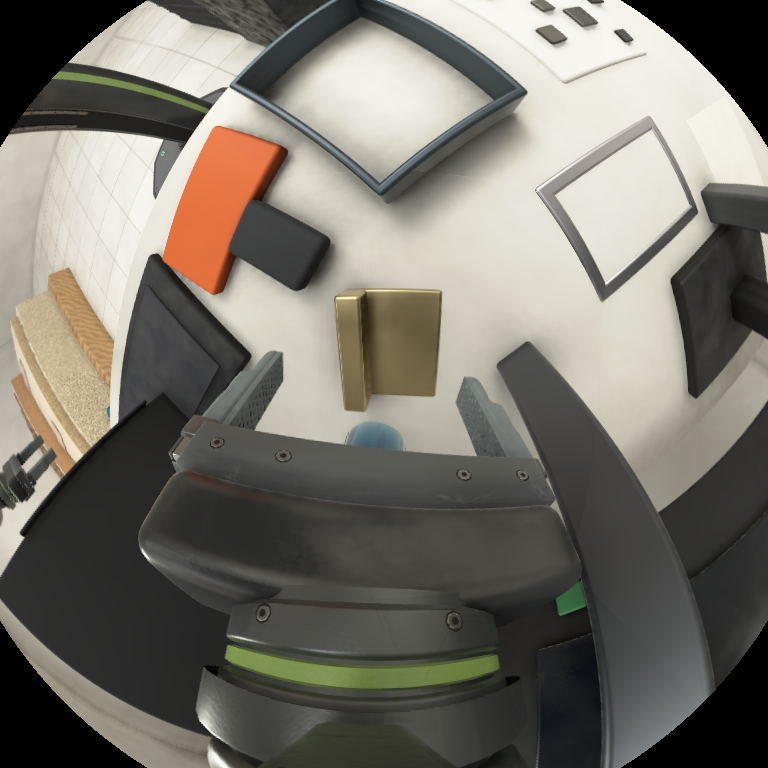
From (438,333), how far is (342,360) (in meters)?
0.082

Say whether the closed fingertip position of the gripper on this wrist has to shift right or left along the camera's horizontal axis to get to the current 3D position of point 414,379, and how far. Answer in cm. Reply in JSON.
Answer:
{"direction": "right", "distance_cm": 3.4}

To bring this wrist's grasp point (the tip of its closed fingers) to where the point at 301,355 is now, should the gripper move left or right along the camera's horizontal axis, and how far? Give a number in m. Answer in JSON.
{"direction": "left", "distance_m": 0.071}

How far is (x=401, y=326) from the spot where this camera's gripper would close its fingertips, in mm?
75

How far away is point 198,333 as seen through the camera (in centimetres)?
23.5

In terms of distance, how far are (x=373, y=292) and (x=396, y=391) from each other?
0.093 m

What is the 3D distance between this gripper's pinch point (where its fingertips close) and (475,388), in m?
0.061

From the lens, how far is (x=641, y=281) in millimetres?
162

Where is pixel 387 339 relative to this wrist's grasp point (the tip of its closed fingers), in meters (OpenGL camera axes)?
(0.010, 0.034, -0.064)

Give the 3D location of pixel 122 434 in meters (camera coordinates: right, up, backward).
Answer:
(-0.303, -0.058, -0.207)

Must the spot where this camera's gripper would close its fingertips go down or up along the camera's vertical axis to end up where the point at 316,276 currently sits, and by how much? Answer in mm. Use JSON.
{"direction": "up", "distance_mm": 86}

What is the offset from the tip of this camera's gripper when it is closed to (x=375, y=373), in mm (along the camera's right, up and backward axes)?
(-1, 6, -82)

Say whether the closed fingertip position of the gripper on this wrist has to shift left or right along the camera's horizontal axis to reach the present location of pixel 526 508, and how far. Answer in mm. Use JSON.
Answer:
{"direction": "right", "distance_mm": 46}

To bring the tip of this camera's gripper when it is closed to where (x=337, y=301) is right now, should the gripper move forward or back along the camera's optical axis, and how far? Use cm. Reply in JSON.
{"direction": "forward", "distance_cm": 2.3}

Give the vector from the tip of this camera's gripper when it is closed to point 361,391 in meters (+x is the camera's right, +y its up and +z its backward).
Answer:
(-0.012, -0.010, -0.057)

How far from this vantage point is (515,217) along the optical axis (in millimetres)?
165

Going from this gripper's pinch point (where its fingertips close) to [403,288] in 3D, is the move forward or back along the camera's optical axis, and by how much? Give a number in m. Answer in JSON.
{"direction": "forward", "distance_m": 0.043}

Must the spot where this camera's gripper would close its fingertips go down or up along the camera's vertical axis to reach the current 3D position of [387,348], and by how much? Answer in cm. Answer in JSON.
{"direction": "up", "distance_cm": 2.7}

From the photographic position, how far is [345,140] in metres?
0.150

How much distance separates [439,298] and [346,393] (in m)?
0.108
